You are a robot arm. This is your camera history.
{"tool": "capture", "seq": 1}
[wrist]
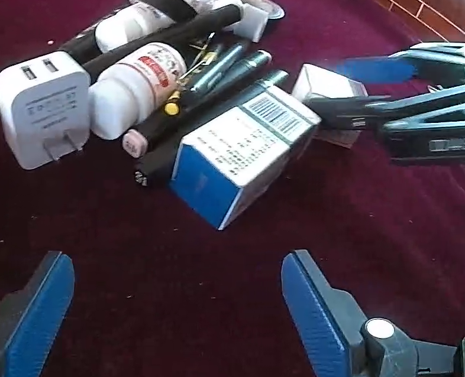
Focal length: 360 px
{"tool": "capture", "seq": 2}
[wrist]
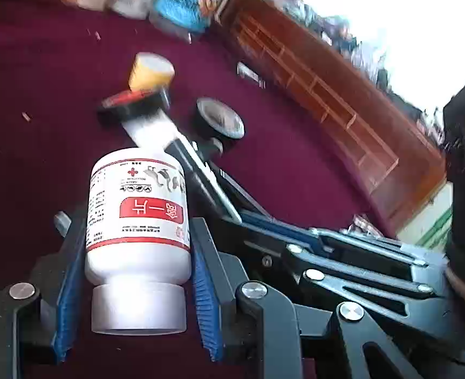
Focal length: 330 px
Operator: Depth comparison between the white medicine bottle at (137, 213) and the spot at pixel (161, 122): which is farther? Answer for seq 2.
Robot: The spot at pixel (161, 122).
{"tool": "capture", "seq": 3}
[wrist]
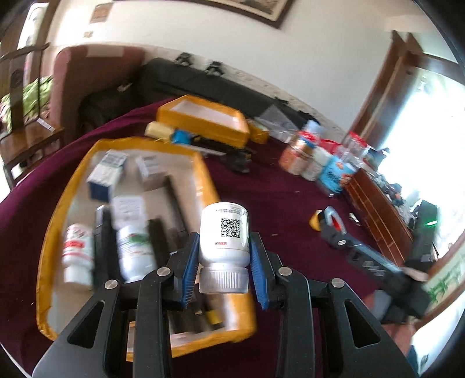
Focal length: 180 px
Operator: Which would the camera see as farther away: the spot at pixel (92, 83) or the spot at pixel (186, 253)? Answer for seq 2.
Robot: The spot at pixel (92, 83).
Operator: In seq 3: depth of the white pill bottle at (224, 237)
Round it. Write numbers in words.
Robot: Ten centimetres.
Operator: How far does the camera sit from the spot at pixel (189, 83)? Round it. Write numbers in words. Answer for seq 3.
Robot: One hundred thirty-two centimetres.
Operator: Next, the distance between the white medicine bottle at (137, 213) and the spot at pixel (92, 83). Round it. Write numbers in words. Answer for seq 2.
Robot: Twenty-four centimetres.
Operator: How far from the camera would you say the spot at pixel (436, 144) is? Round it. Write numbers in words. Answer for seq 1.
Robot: Fifteen centimetres.
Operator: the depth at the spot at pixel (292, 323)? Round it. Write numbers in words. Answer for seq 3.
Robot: Five centimetres.
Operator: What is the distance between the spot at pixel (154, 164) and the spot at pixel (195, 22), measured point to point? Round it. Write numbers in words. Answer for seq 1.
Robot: Twelve centimetres.
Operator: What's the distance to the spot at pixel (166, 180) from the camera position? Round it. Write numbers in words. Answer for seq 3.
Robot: Twenty-seven centimetres.
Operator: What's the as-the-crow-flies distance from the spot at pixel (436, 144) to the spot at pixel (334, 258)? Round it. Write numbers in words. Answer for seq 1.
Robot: Eight centimetres.
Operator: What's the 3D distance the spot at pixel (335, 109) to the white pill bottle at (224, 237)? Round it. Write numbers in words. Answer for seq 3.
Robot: Two hundred six centimetres.
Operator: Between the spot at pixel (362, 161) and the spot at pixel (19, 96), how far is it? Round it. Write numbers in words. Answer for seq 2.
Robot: One hundred two centimetres.
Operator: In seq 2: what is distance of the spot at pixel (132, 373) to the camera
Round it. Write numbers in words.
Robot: Fourteen centimetres.
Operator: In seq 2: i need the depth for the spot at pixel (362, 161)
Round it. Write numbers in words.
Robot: One hundred four centimetres.
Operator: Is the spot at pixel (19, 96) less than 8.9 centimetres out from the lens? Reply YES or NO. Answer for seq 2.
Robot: NO.
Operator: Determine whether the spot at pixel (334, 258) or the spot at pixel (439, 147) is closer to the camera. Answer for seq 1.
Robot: The spot at pixel (439, 147).
